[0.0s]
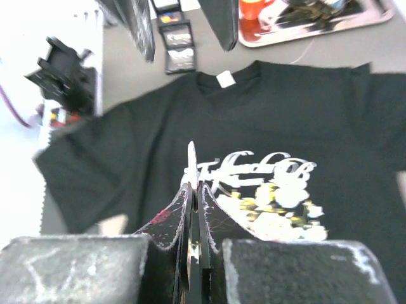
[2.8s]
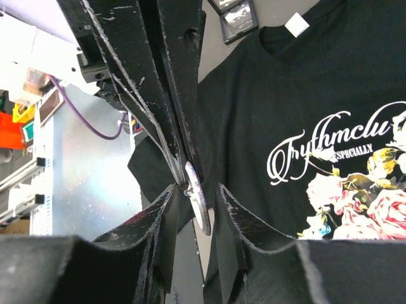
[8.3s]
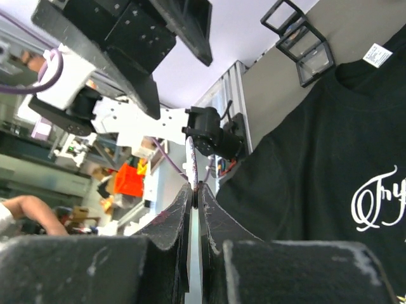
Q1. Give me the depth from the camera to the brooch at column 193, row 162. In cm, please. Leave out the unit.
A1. 13.2

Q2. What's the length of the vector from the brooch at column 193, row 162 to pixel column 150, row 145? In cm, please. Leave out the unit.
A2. 98.2

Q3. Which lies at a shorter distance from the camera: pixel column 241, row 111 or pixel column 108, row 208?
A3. pixel column 241, row 111

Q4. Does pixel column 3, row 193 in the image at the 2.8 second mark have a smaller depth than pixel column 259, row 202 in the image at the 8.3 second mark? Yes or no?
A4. No.

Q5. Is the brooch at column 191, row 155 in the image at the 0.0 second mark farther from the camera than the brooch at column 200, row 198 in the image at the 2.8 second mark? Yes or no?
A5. Yes.

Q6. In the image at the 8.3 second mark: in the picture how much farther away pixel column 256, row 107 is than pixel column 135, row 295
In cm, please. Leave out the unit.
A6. 57.1

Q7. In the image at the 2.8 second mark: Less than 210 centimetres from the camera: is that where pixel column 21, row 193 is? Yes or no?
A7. Yes.

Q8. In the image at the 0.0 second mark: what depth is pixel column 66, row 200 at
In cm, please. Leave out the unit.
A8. 45.9

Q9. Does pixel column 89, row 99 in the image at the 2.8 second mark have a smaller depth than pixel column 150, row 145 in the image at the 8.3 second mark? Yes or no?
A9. Yes.

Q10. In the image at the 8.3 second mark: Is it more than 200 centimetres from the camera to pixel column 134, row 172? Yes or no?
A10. Yes.

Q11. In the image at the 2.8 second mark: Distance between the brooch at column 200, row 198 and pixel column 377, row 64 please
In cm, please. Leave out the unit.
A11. 34.5

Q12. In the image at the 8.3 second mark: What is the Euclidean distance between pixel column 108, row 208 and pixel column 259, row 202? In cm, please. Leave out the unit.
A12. 352.5

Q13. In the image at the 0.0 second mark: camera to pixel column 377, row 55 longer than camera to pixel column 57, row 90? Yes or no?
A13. Yes.

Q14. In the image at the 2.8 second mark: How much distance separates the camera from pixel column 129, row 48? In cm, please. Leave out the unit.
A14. 10.5

